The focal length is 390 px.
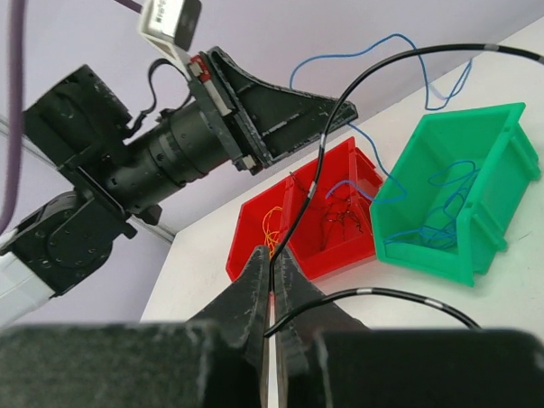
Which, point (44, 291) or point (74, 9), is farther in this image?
point (74, 9)

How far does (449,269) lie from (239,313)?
34.4 cm

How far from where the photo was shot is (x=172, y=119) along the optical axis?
316mm

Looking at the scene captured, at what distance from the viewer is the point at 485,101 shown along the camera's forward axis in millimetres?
531

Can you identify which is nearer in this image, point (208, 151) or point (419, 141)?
point (208, 151)

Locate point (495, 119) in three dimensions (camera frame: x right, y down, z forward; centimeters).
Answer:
(23.2, -8.8, 40.0)

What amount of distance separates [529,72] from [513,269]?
295mm

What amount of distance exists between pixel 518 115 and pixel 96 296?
0.91 m

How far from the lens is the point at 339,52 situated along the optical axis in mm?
660

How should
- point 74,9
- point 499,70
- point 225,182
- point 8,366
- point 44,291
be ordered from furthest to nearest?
point 225,182 → point 74,9 → point 499,70 → point 44,291 → point 8,366

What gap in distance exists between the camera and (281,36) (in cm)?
66.0

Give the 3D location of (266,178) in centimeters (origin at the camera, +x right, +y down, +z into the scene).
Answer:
(-1.2, -5.9, 89.6)

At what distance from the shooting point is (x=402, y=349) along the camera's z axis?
1.25 inches

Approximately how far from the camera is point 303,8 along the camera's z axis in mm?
619

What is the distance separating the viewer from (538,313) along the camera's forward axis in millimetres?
330

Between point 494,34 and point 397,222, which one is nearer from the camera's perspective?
point 397,222

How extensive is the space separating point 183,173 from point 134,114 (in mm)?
584

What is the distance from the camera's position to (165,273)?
0.99 metres

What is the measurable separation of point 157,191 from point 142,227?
2.631ft

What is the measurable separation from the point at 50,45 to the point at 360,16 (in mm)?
590

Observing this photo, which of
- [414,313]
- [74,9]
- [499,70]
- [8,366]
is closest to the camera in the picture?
[8,366]

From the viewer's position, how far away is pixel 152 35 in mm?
296

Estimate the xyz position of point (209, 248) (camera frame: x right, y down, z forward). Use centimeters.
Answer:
(-14.1, 10.1, 88.4)
